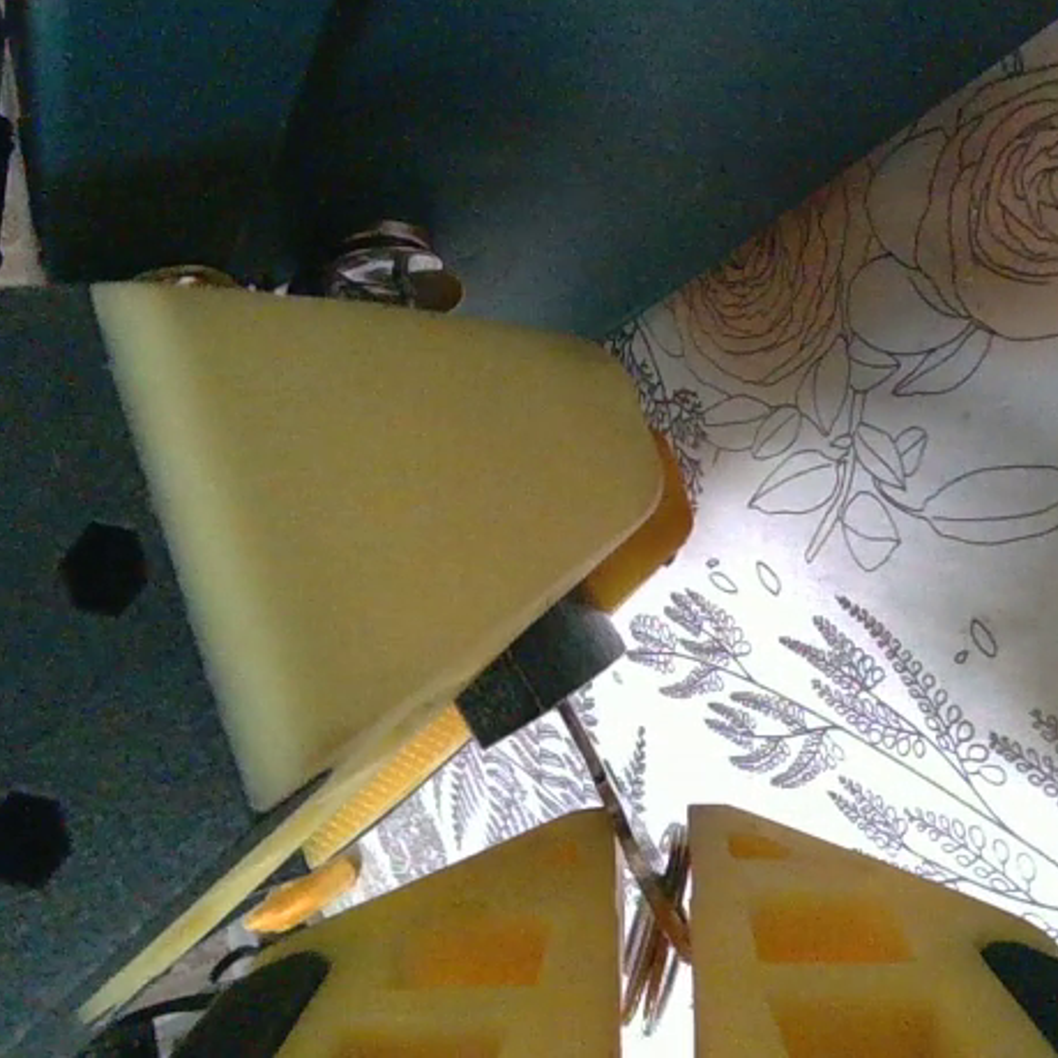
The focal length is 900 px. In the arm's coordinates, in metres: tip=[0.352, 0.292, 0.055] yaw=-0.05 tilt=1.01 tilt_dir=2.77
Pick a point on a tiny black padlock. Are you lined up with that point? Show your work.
Tiny black padlock: at (552, 669)
Going straight down, the gripper lands at: (895, 753)
Gap right in the picture ≈ 0.000 m
Gap up in the picture ≈ 0.022 m
Picture right, in the arm's axes = (cos(yaw), sin(yaw)) = (cos(-0.05), sin(-0.05)) = (0.999, -0.050)
Picture up, in the arm's axes = (-sin(yaw), cos(yaw)) = (0.050, 0.999)
Move = gap right * picture right + gap up * picture up = 0.000 * (0.999, -0.050) + 0.022 * (0.050, 0.999) = (0.001, 0.022) m
Goal = tip + move = (0.352, 0.292) + (0.001, 0.022) = (0.353, 0.314) m
Distance to move = sqrt(0.001^2 + 0.022^2) = 0.022 m
Lined up (within 0.02 m)? 0.022 >= 0.02, so no
